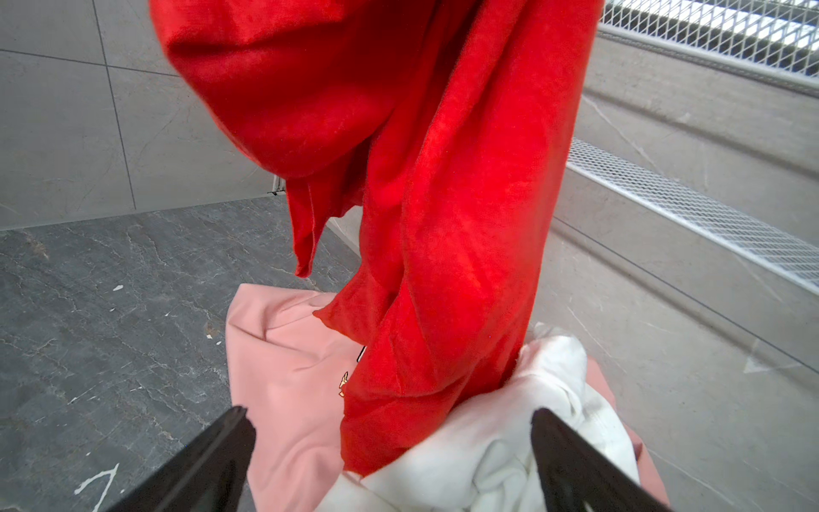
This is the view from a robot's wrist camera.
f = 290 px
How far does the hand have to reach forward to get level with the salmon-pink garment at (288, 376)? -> 16.5 centimeters
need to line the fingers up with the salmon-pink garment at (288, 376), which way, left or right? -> left
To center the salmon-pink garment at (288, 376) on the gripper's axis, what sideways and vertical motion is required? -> 11.1 centimeters to the left, 16.5 centimeters down
